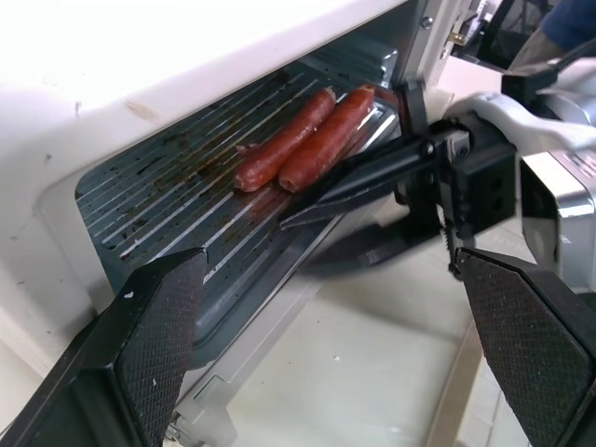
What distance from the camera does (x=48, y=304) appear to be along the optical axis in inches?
2.87

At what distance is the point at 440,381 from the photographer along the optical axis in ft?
0.751

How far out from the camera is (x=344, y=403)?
214 millimetres

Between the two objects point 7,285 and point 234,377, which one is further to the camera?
point 234,377

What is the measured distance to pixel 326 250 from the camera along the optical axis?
20.4cm

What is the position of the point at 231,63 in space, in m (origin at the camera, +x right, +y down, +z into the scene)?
(-0.016, -0.038, 0.086)

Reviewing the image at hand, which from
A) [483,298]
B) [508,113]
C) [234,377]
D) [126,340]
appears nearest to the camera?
[126,340]

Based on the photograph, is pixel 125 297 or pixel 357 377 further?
pixel 357 377

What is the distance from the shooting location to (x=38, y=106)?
2.50 inches

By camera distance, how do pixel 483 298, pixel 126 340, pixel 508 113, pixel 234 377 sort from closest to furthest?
1. pixel 126 340
2. pixel 483 298
3. pixel 508 113
4. pixel 234 377

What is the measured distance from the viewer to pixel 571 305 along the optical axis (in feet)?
0.219

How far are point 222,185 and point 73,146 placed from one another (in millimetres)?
162

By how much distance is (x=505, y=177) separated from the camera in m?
0.146

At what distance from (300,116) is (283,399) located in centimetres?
17.7

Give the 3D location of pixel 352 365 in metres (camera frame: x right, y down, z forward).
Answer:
(0.034, 0.088, 0.229)

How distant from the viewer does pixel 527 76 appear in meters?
0.164

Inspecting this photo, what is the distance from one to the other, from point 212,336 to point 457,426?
0.154 m

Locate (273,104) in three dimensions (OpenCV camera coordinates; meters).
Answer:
(-0.019, -0.090, 0.276)

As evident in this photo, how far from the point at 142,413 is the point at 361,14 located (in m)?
0.124

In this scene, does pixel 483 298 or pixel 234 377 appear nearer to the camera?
pixel 483 298

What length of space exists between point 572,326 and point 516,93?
14.3 centimetres

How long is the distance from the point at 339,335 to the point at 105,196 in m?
0.168

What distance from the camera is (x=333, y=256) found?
0.197 meters
